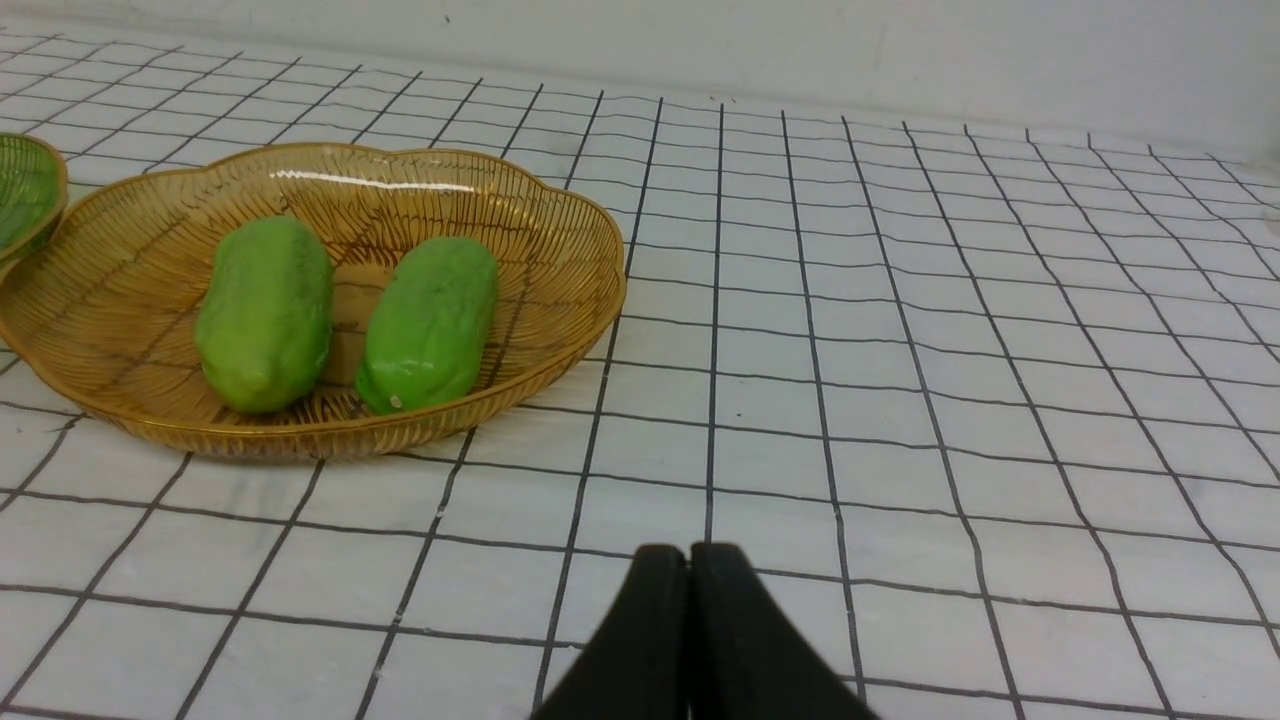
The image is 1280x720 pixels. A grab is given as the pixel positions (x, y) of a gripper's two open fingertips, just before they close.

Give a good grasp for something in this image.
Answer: [[186, 344], [361, 336]]

